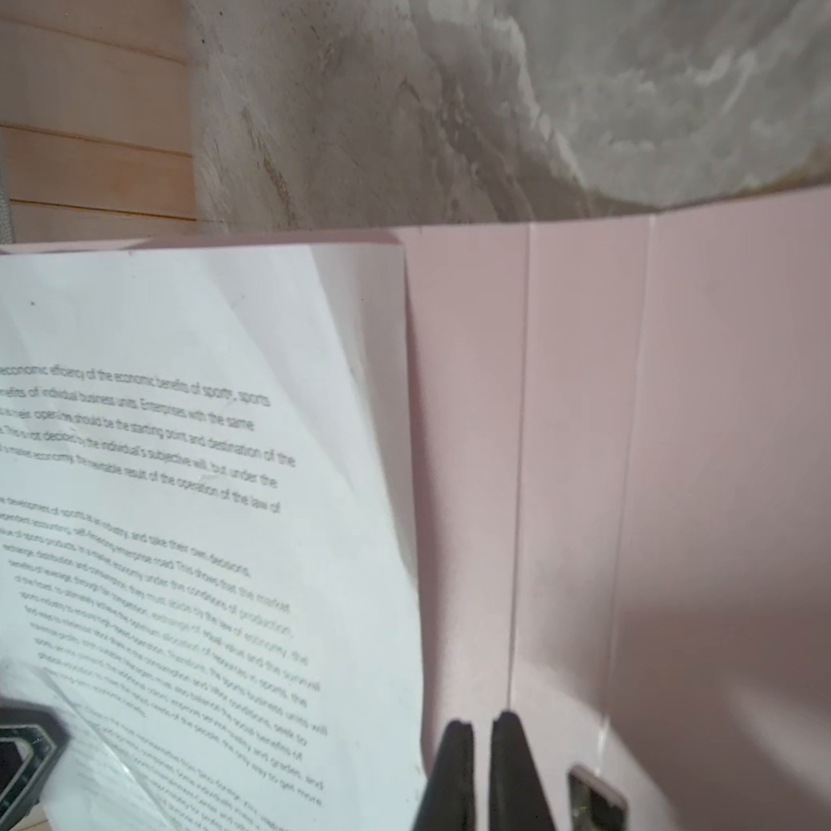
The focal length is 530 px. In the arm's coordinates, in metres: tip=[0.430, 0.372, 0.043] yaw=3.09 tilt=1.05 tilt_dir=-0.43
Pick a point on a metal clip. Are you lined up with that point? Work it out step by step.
Metal clip: at (603, 825)
Spot straight below the gripper: (538, 713)
Error right in the image: about 0.013 m
Error up in the image: about -0.014 m
Image right, in the arm's axes = (cos(yaw), sin(yaw)) = (cos(3.09), sin(3.09)) = (-0.999, 0.052)
Image up, in the arm's axes = (-sin(yaw), cos(yaw)) = (-0.052, -0.999)
Move = error right * image right + error up * image up = 0.013 * (-0.999, 0.052) + (-0.014) * (-0.052, -0.999) = (-0.012, 0.015) m
New position = tip + move = (0.430, 0.372) + (-0.012, 0.015) = (0.418, 0.387) m
Distance to move = sqrt((-0.012)^2 + 0.015^2) = 0.019 m
Lined up (within 0.02 m)? 0.019 < 0.02, so yes
